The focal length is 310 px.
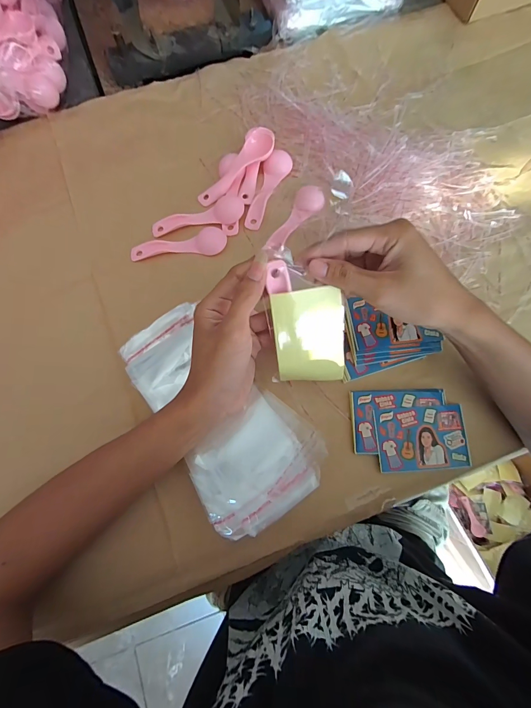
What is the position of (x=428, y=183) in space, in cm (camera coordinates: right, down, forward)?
(19.1, -20.0, 36.6)

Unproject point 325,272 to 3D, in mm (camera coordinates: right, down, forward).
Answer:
(48, -65, 248)

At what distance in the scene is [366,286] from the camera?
24.2 cm

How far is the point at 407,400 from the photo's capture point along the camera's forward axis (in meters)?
0.31

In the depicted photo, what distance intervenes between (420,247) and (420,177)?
0.19 m

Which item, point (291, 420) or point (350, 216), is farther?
point (350, 216)

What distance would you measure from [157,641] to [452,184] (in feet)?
4.52

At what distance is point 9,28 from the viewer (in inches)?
14.40

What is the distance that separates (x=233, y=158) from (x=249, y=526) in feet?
1.32

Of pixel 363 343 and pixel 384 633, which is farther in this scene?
pixel 363 343

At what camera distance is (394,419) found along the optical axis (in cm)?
30.9

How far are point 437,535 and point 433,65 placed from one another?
29.07 inches

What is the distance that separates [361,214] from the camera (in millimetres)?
367

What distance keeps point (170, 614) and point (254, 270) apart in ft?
3.98

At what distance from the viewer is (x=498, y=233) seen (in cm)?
36.0

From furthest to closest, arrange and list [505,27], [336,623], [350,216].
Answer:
1. [505,27]
2. [350,216]
3. [336,623]

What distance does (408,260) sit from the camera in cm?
23.1

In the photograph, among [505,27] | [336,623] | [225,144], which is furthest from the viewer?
[505,27]

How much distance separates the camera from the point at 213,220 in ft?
1.23

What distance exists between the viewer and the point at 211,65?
44.5 cm

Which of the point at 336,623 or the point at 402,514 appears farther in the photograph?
the point at 402,514

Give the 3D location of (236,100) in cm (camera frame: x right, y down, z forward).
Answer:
(-4.0, -34.6, 42.7)

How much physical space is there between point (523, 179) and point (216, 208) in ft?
1.23
